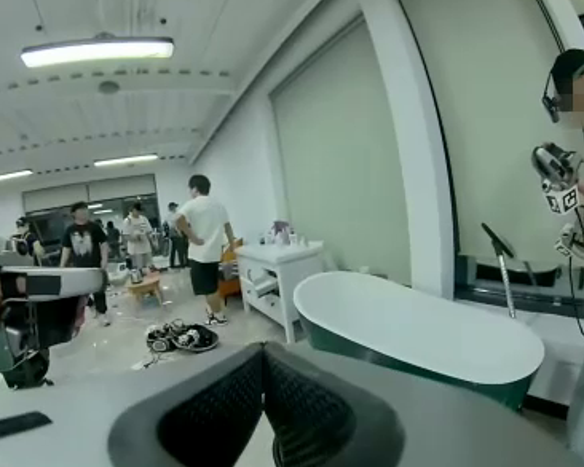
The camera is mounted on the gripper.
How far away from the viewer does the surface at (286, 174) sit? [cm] I'd say 268.4 cm.
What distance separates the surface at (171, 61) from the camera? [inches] Around 78.0 in.
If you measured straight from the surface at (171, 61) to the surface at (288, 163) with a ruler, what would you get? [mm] Somewhere around 1679 mm.
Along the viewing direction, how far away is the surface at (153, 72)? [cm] About 206.1 cm from the camera.
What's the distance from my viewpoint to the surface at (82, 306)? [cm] About 20.1 cm from the camera.
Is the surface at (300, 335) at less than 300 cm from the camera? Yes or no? yes
